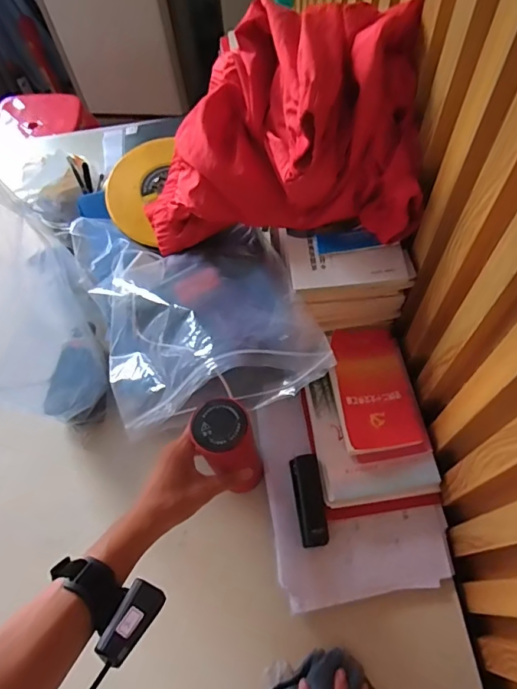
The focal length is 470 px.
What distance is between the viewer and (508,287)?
403 mm

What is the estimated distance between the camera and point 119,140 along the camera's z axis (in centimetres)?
101.2

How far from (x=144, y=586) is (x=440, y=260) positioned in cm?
46.5

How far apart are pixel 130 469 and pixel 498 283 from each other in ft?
1.908

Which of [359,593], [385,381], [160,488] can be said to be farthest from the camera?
[385,381]

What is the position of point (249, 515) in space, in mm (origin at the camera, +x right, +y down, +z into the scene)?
(-15, 285, 762)

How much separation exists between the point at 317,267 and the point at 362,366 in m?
0.150

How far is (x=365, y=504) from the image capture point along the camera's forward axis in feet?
1.975

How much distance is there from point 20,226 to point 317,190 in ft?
1.164

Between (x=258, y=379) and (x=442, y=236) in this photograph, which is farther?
(x=258, y=379)

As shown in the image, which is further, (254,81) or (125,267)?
(125,267)

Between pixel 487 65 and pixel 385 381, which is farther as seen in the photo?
pixel 385 381

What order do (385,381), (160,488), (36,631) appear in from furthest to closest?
(385,381)
(160,488)
(36,631)

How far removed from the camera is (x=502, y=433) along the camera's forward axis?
44.4 centimetres

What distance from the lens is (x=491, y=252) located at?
16.75 inches

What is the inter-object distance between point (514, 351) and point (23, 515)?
26.40 inches

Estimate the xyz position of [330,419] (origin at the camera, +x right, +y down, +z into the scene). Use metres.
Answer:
(0.101, 0.106, 0.651)

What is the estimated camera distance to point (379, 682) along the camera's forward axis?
554 mm

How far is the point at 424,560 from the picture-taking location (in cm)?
59.6

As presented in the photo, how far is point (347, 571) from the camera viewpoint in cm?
58.7

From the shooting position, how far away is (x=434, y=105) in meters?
0.497

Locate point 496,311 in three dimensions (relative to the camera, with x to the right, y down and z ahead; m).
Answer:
(0.217, -0.030, 0.429)

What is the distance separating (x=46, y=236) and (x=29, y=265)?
70 millimetres
